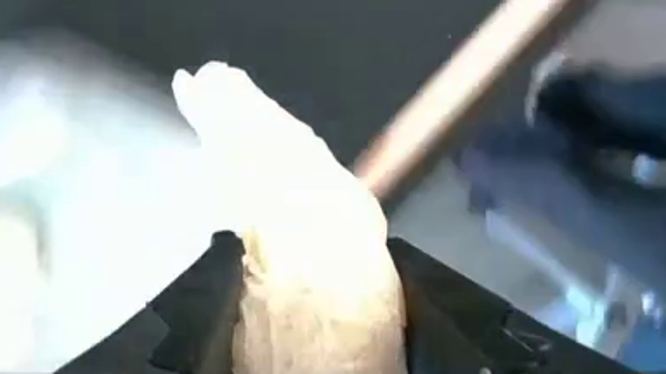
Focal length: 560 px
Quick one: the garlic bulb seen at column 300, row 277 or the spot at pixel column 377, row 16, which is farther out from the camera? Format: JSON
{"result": "spot at pixel column 377, row 16"}
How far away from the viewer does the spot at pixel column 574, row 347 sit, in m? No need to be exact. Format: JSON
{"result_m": 0.07}
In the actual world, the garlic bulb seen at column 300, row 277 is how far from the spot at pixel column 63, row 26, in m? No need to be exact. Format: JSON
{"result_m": 0.19}
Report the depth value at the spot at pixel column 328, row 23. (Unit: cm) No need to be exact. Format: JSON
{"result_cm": 25}
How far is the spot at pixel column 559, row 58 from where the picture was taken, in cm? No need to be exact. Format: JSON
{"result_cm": 30}
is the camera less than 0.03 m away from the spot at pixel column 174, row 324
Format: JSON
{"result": false}
